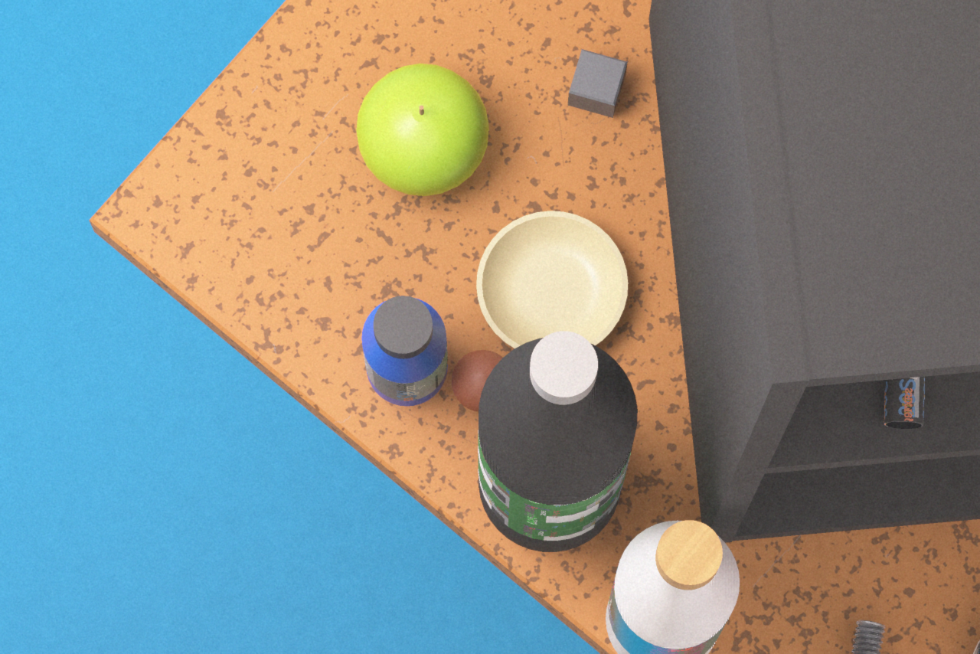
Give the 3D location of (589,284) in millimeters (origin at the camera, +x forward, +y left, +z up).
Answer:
(1790, -54, 23)

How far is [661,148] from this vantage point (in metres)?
1.811

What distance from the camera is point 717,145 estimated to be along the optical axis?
149.9 cm

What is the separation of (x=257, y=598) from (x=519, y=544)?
811 millimetres

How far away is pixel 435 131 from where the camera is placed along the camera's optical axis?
5.731ft

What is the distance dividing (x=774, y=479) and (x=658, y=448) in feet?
0.212

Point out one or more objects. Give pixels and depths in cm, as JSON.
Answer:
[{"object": "bowl", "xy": [551, 279], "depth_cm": 179.1}]

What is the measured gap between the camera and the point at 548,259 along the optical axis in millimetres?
1793

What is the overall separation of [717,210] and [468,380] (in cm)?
26.8

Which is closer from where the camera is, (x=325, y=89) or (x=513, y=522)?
(x=513, y=522)

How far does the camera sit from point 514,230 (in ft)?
5.856

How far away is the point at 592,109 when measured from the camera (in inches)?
71.25

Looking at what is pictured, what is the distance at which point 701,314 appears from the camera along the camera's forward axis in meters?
1.654

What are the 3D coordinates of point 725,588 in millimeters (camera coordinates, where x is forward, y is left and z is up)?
(1599, -113, -125)

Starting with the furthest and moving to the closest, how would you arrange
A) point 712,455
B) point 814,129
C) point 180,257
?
1. point 180,257
2. point 712,455
3. point 814,129

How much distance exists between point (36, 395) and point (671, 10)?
102.5 centimetres

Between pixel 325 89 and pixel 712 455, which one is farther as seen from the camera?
pixel 325 89

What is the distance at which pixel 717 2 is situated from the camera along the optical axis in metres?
1.440
